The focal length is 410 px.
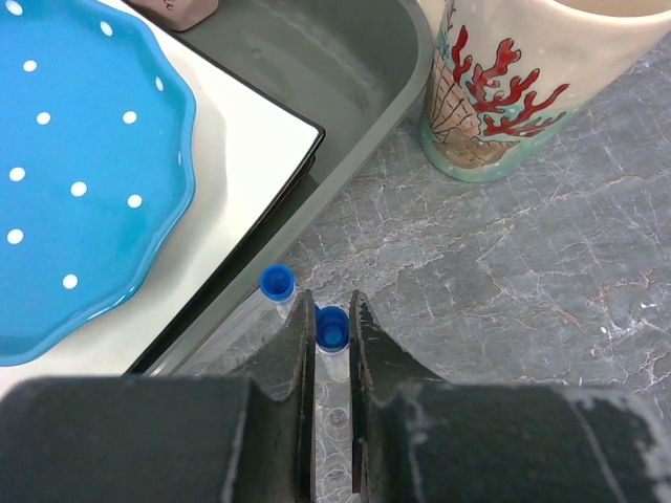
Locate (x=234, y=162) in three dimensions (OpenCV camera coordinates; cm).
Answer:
(-6.0, -5.0, 22.9)

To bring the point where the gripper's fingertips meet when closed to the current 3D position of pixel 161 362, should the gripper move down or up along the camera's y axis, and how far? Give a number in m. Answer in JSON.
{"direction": "down", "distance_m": 0.027}

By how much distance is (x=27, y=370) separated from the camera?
19.6 centimetres

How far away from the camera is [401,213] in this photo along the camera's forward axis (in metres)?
0.26

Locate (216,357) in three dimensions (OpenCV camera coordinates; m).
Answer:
(-0.068, 0.057, 0.224)

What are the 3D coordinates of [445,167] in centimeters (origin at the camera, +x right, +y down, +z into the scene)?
(6.6, -5.5, 26.3)

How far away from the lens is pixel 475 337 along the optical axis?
24.0 cm

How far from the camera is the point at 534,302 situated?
0.811ft

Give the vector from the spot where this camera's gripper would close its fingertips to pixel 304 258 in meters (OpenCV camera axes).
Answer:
(-0.021, -0.015, 0.102)

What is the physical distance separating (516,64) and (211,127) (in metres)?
0.16

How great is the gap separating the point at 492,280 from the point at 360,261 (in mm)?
82

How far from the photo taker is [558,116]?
0.632 feet

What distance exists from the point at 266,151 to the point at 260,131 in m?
0.01

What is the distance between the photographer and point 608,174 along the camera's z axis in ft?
0.90

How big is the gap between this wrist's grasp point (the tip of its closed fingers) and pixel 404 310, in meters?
0.10

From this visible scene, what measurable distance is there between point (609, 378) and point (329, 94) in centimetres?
24.9

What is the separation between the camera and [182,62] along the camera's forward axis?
0.810 feet

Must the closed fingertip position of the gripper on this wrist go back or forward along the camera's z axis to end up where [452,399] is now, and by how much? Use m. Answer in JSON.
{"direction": "back", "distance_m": 0.116}

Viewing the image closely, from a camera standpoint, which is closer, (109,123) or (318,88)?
(109,123)

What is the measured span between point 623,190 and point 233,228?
0.25 meters

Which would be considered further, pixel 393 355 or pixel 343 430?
pixel 343 430

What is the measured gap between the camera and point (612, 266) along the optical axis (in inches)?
10.05

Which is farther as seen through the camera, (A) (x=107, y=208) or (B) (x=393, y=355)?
(A) (x=107, y=208)

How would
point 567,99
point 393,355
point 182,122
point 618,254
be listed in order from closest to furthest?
point 393,355 → point 567,99 → point 182,122 → point 618,254

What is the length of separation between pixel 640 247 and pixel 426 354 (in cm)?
15.7

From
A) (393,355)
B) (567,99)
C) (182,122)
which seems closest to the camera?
(393,355)

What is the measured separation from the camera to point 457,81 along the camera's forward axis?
0.645ft
